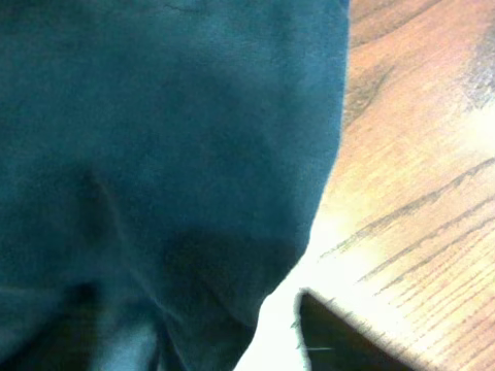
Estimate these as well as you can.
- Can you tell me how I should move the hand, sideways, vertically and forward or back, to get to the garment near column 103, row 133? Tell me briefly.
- 3.3 cm to the left, 3.6 cm up and 4.5 cm forward, gripper frame.
